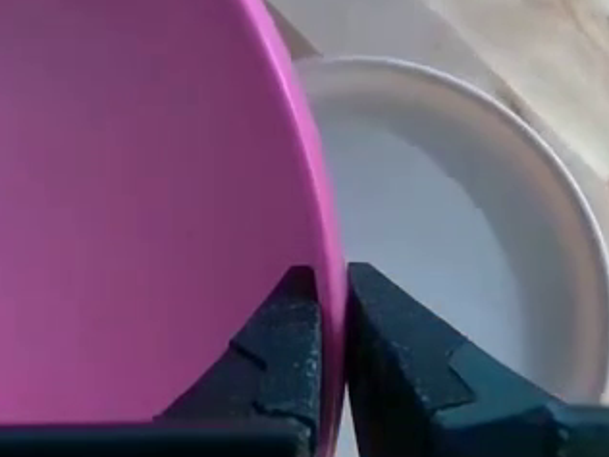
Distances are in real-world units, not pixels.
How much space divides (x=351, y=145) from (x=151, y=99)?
138 millimetres

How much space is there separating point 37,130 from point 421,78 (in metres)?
0.15

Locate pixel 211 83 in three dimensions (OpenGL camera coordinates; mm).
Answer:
(-17, 26, -112)

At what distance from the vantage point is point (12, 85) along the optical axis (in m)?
0.14

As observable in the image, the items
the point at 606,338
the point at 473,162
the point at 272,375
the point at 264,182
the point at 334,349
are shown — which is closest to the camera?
the point at 272,375

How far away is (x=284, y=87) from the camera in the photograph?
0.09 m

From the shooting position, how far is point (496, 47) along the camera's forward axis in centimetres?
24.2

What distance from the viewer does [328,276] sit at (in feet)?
0.30

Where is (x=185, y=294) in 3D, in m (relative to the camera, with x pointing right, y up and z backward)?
(-0.025, -0.014, -0.132)

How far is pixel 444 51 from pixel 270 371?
205 mm

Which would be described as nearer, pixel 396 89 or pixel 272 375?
pixel 272 375

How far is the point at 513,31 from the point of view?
0.24 m

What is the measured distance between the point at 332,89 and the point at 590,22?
0.10m

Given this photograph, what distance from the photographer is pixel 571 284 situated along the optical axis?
229 mm

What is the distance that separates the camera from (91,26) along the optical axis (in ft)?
0.41

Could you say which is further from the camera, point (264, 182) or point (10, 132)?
point (10, 132)

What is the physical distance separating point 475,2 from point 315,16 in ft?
0.21

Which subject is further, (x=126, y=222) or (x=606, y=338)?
(x=606, y=338)

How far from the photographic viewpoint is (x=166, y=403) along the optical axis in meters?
0.14

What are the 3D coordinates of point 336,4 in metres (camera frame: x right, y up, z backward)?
(0.013, 0.093, -0.255)

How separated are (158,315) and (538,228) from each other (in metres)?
0.15

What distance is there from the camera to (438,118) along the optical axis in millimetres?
243

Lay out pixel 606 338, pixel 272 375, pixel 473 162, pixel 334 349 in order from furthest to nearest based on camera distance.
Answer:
pixel 473 162 → pixel 606 338 → pixel 334 349 → pixel 272 375
